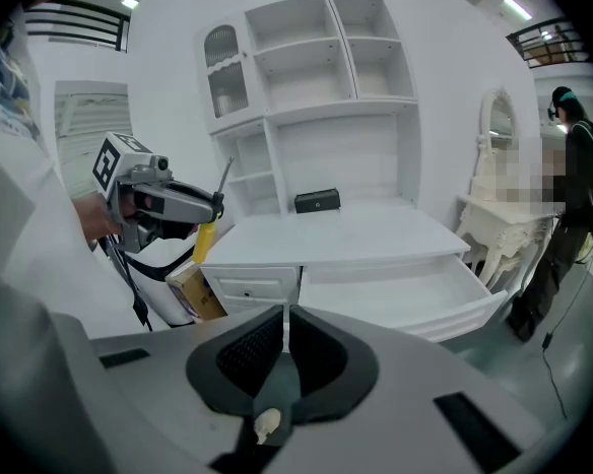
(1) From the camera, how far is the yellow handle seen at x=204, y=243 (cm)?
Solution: The depth is 18.5cm.
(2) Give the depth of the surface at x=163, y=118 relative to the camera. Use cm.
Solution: Estimated at 79.4cm.
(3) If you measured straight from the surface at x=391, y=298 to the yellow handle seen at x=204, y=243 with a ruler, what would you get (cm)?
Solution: Straight line: 52.0cm.
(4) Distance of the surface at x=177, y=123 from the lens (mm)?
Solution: 817mm or so.
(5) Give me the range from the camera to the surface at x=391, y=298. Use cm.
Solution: The surface at x=391, y=298 sits about 42.7cm away.
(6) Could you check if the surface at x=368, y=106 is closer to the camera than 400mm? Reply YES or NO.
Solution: NO
